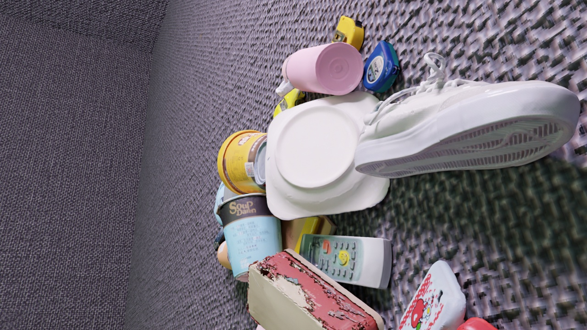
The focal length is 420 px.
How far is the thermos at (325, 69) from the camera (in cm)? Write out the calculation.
Opposite edges: (281, 69), (363, 68)
Physical size across the view ≈ 11.9 cm
Size in pixels = √((363 − 281)² + (69 − 68)²) = 82 px
Distance = focal length × physical size ÷ size in pixels = 420 × 11.9 ÷ 82 = 61.0 cm
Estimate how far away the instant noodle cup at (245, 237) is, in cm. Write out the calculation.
Opposite edges: (227, 199), (247, 281)
Physical size across the view ≈ 13.6 cm
Size in pixels = √((247 − 227)² + (281 − 199)²) = 84 px
Distance = focal length × physical size ÷ size in pixels = 420 × 13.6 ÷ 84 = 68.0 cm
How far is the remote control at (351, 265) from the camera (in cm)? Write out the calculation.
Opposite edges: (299, 252), (391, 265)
Physical size across the view ≈ 11.3 cm
Size in pixels = √((391 − 299)² + (265 − 252)²) = 93 px
Distance = focal length × physical size ÷ size in pixels = 420 × 11.3 ÷ 93 = 51.0 cm
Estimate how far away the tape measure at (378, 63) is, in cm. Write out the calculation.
Opposite edges: (391, 43), (368, 89)
Physical size across the view ≈ 6.3 cm
Size in pixels = √((391 − 368)² + (89 − 43)²) = 51 px
Distance = focal length × physical size ÷ size in pixels = 420 × 6.3 ÷ 51 = 51.9 cm
